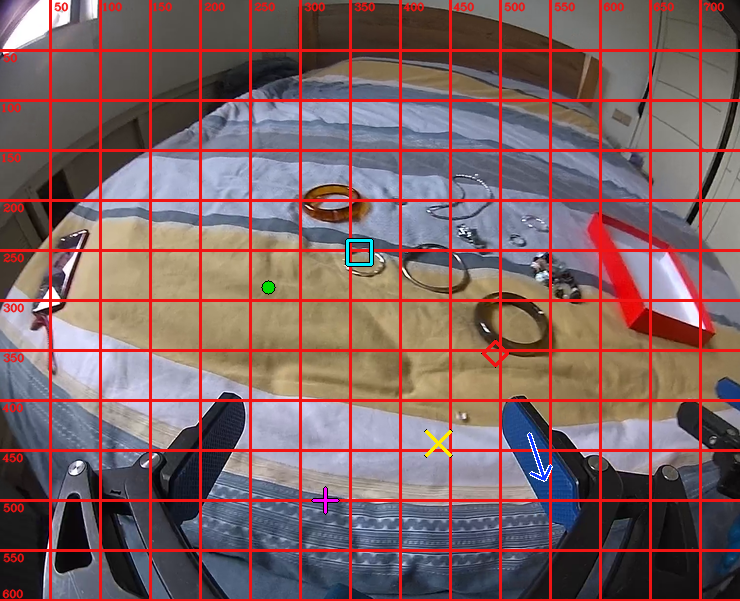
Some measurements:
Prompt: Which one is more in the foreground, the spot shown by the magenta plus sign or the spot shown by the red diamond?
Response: the spot shown by the magenta plus sign

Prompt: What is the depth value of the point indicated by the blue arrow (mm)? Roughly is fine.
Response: 66 mm

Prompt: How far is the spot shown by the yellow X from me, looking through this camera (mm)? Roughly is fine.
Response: 187 mm

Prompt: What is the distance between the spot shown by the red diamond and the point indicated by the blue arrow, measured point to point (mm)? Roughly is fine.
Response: 174 mm

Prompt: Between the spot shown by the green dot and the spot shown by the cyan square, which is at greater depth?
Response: the spot shown by the cyan square

